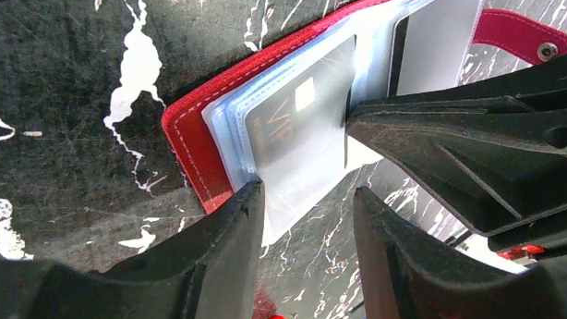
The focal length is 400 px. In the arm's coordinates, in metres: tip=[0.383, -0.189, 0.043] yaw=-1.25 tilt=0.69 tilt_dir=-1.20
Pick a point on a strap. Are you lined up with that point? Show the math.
Strap: at (509, 31)
Spot straight below the gripper: (284, 167)
Error right in the picture: about 0.121 m
Error up in the picture: about 0.020 m
Picture right, in the arm's axes = (cos(yaw), sin(yaw)) = (cos(-1.25), sin(-1.25)) = (0.315, -0.949)
Picture up, in the arm's axes = (-sin(yaw), cos(yaw)) = (0.949, 0.315)
Move = error right * picture right + error up * picture up = 0.121 * (0.315, -0.949) + 0.020 * (0.949, 0.315) = (0.057, -0.109) m
New position = tip + move = (0.383, -0.189) + (0.057, -0.109) = (0.440, -0.298) m
Distance to move = sqrt(0.057^2 + (-0.109)^2) = 0.123 m
Lined up (within 0.02 m)? 0.123 >= 0.02, so no
